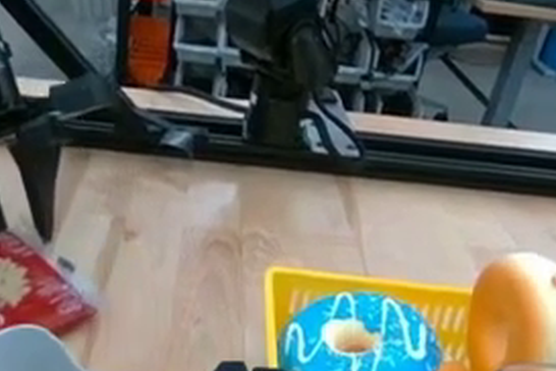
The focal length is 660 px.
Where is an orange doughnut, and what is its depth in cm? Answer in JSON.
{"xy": [526, 304], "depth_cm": 30.1}
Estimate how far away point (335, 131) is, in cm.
63.9
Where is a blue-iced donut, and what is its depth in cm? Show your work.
Pixel: (357, 343)
Opposite edges: (280, 355), (433, 332)
Apparent span = sqrt((433 - 280)^2 + (355 - 332)^2) = 155 px
Physical span ≈ 7.6 cm
Depth = focal length * physical span / apparent span = 660 * 7.6 / 155 = 32.4 cm
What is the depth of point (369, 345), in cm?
33.0
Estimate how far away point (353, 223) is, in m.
0.550
